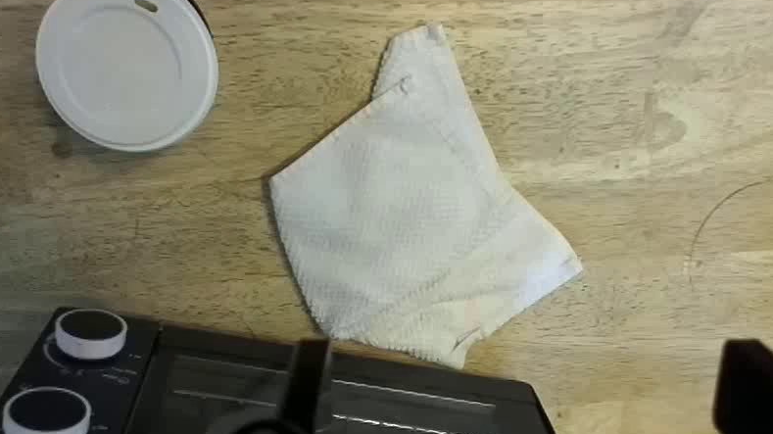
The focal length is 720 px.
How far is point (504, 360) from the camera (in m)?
0.592
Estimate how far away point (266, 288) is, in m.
0.546
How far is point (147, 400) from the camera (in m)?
0.446
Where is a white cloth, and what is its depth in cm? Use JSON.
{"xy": [427, 254], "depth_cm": 53.6}
